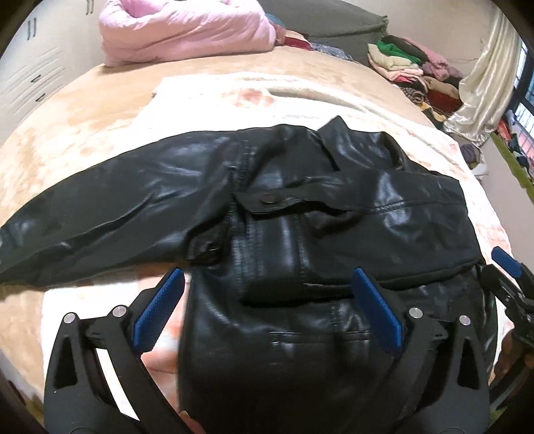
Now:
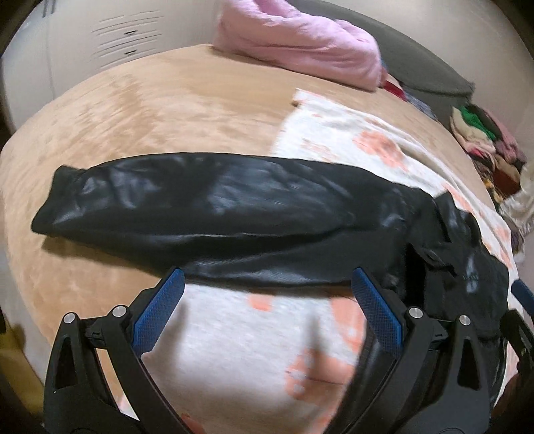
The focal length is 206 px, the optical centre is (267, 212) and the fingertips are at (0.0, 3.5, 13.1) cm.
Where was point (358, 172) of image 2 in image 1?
[184, 137]
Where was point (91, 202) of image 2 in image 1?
[3, 253]
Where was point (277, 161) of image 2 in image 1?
[110, 162]
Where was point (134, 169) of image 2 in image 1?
[22, 216]
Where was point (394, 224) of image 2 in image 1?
[221, 176]
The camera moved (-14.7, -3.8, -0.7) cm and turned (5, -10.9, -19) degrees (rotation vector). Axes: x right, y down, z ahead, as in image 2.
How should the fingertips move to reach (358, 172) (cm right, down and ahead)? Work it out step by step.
Same point in image 1: (184, 137)
Lens distortion: too large to triangulate
Estimated depth ≈ 25.7 cm
Right of the camera ≈ 12.5 cm
Down from the camera ≈ -5.4 cm
Offset = (right, down, depth) − fingertips = (12.5, -5.4, 25.7) − (0.0, 3.5, 13.1) = (12.5, -8.9, 12.6) cm
Would the fingertips close on that exact spot? no
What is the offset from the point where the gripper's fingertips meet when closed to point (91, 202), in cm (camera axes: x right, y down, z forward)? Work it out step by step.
Same point in image 1: (3, 253)
Lens distortion: too large to triangulate
Estimated depth ≈ 15.7 cm
Right of the camera ≈ -18.5 cm
Down from the camera ≈ -1.0 cm
Offset = (right, down, depth) − fingertips = (-18.5, -1.0, 15.7) − (0.0, 3.5, 13.1) = (-18.5, -4.5, 2.6) cm
Would the fingertips close on that exact spot? no
